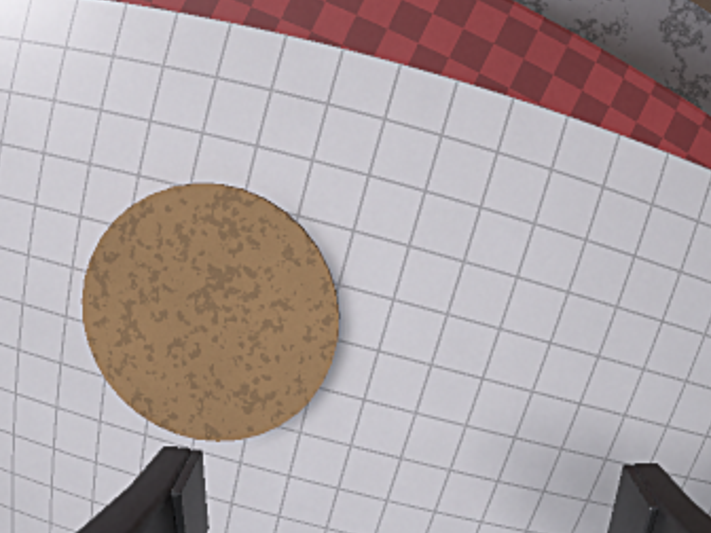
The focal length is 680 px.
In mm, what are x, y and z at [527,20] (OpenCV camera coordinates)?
(62, -91, 233)

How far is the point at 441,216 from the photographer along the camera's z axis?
249mm

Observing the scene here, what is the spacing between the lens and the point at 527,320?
255 mm

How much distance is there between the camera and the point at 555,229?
248 millimetres

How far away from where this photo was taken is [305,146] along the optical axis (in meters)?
0.246

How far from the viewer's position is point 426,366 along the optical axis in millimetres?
261

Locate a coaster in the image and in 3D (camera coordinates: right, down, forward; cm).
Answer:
(210,311), at (-5.6, 1.7, 25.6)

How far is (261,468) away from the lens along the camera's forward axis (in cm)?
27.4

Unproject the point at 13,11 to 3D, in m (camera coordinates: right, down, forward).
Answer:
(-0.138, -0.105, 0.239)

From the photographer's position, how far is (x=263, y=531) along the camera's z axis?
28.1 centimetres

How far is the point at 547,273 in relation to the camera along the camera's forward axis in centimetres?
25.1

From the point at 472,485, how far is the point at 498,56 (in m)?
0.172
